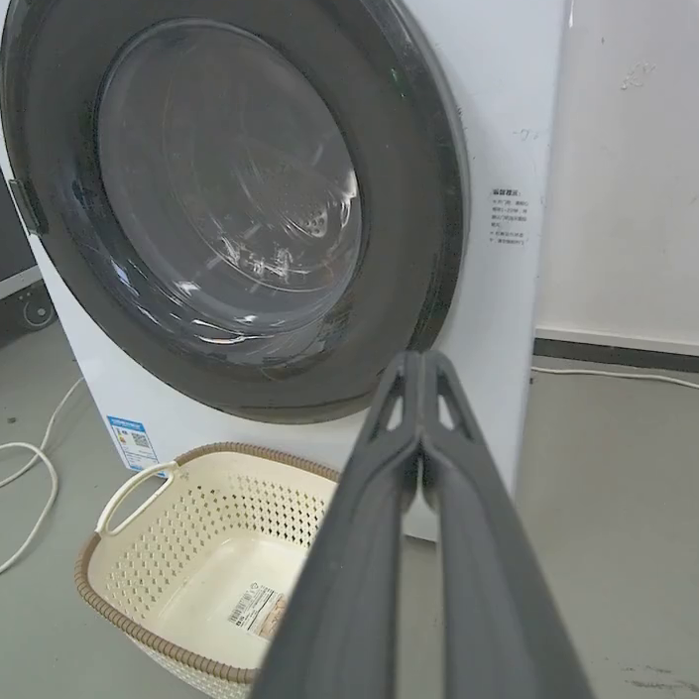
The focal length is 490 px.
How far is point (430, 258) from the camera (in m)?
0.398
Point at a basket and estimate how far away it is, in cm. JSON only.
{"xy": [188, 571], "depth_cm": 64.4}
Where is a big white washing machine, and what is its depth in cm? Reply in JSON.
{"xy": [273, 142], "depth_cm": 46.5}
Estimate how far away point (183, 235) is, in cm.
55.9
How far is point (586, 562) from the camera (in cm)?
65.5
